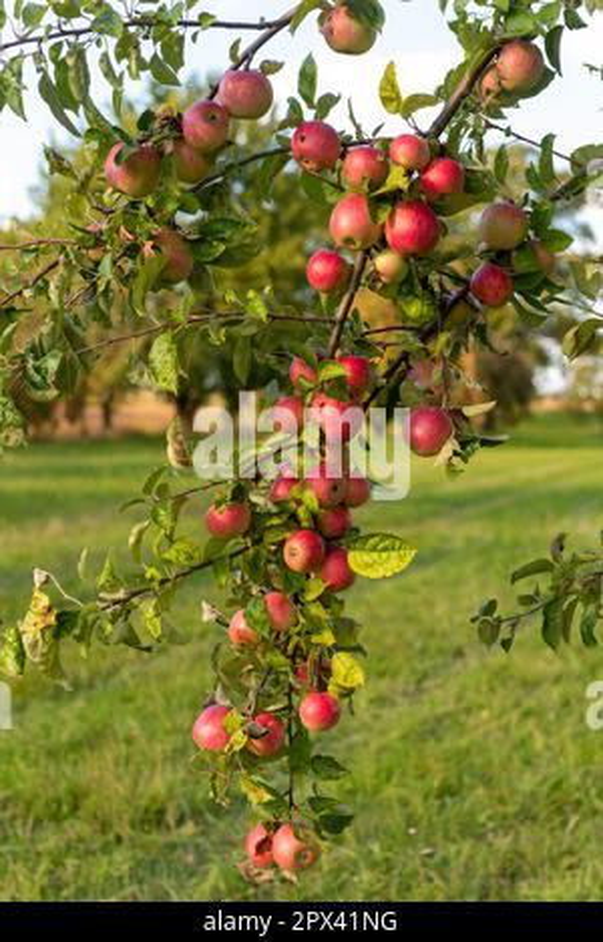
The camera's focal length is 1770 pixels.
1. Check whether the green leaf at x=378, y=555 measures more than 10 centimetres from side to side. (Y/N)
N.
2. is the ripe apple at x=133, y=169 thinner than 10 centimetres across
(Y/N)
Y.
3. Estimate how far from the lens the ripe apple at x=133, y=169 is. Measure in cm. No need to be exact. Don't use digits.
Two hundred twelve centimetres.
